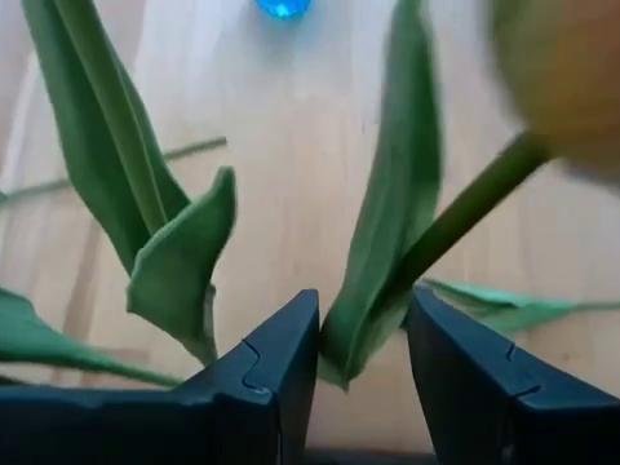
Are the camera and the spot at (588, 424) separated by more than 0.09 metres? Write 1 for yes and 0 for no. 0
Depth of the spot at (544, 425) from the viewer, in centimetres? Approximately 4.8 centimetres
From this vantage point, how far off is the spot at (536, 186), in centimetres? Approximately 34.5 centimetres
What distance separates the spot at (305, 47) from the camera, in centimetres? Approximately 37.1 centimetres
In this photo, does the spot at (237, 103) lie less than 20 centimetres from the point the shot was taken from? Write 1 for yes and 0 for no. 0
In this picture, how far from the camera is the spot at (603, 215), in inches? Approximately 13.4 inches
